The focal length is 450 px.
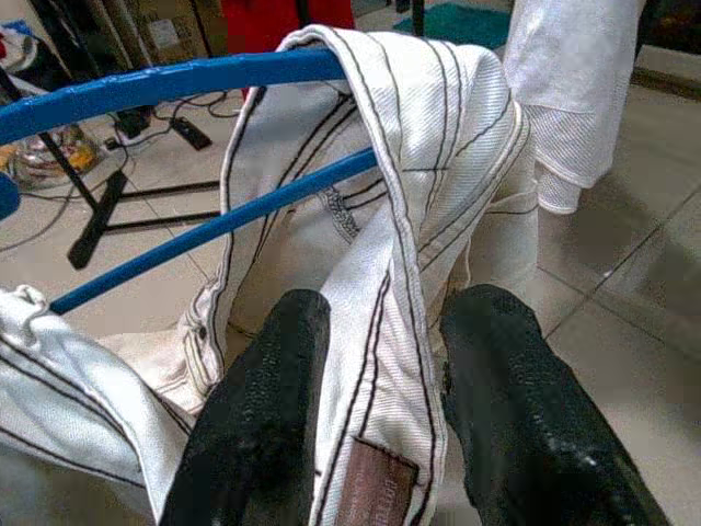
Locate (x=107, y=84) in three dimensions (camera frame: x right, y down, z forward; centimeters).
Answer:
(-7.4, -5.3, 13.5)

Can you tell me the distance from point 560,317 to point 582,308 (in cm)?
5.0

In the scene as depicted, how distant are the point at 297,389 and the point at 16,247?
1417 millimetres

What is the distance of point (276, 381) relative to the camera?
6.5 cm

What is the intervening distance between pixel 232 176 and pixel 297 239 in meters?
0.044

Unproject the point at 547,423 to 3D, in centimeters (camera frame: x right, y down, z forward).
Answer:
(2.6, 2.2, 5.8)

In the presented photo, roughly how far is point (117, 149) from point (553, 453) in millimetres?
1595

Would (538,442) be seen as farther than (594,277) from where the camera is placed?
No

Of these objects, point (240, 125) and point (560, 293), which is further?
point (560, 293)

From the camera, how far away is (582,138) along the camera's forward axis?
1.288 feet

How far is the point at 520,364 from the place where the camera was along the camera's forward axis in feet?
0.222

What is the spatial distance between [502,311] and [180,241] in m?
0.156

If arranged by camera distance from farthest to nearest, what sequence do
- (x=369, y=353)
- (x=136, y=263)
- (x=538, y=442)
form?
1. (x=136, y=263)
2. (x=369, y=353)
3. (x=538, y=442)

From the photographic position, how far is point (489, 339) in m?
0.076

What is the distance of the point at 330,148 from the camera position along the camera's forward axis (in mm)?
180

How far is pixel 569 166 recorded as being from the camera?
1.349 ft

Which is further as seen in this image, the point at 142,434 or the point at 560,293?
the point at 560,293

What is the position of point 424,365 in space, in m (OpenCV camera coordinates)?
(0.022, 0.032, 0.134)

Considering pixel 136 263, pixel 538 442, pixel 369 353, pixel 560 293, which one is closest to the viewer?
pixel 538 442

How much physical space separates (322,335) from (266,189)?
4.50 inches

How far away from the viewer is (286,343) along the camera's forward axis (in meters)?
0.073

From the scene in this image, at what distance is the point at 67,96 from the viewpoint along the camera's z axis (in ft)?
0.440

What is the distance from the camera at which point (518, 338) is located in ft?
0.241
